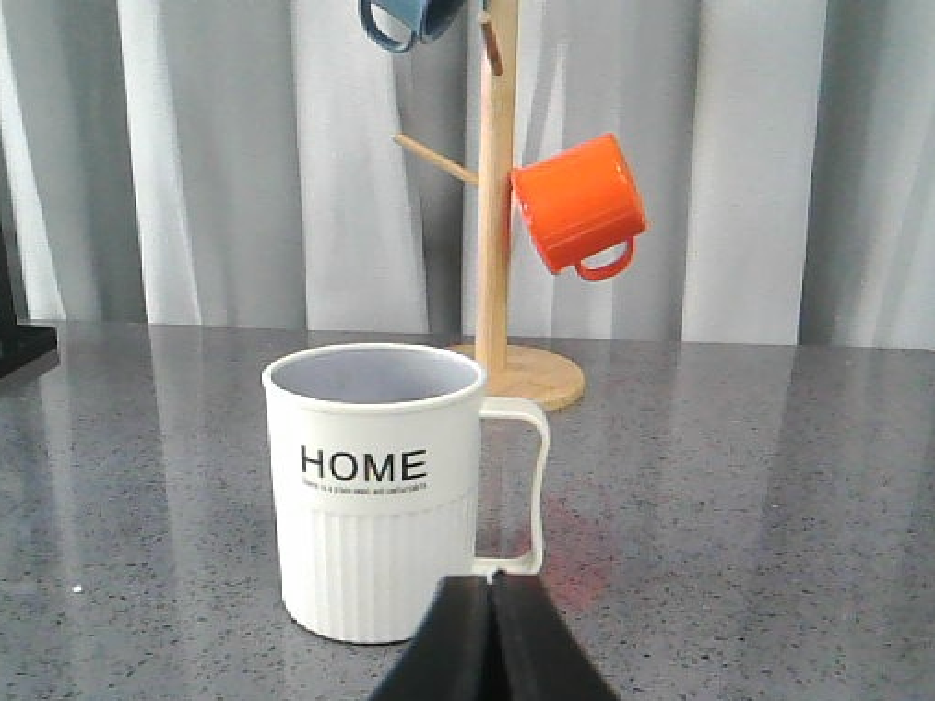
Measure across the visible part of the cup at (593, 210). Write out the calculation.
Real size ≈ 6.9 cm
Edges: (532, 234), (638, 193)
Apparent size = √((638 − 532)² + (234 − 193)²) = 114 px
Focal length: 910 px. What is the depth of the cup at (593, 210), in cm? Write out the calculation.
Distance from the camera = focal length × real size ÷ apparent size = 910 × 6.9 ÷ 114 = 55.1 cm
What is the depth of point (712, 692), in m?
0.314
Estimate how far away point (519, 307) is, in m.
0.746
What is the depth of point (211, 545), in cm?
40.7
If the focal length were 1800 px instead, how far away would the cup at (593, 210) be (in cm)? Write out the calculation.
Distance from the camera = focal length × real size ÷ apparent size = 1800 × 6.9 ÷ 114 = 108.9 cm
